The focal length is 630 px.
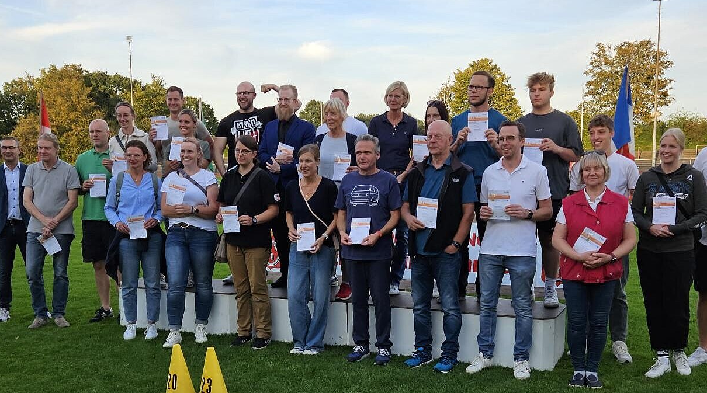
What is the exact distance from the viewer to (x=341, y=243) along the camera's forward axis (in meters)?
5.49

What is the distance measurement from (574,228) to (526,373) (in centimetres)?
122

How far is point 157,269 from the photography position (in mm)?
6298

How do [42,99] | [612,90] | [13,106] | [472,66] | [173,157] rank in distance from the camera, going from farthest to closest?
[13,106] → [612,90] → [472,66] → [42,99] → [173,157]

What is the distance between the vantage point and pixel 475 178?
5337 mm

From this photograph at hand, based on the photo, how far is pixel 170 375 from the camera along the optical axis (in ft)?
15.3

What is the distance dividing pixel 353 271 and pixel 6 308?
13.8 ft

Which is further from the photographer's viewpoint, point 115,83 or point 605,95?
point 115,83

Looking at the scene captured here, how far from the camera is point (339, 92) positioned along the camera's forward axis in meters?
6.40

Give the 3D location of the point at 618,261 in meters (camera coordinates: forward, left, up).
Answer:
(4.73, -1.94, -0.47)

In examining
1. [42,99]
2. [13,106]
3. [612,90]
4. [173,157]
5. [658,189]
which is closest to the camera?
[658,189]

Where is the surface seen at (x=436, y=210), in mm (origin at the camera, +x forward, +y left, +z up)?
(5031, -654, -107)

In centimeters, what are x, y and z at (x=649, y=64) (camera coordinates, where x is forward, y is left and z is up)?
(4408, -2057, 923)

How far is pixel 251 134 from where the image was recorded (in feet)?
20.9

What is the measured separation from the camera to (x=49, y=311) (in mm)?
7348

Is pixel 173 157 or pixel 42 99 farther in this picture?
pixel 42 99

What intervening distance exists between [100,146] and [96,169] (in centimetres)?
27

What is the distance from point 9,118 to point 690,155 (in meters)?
61.1

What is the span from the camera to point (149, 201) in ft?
20.0

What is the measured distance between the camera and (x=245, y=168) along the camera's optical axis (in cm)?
572

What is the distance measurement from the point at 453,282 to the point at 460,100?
3673cm

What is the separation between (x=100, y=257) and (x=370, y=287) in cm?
316

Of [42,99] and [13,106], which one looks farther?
[13,106]
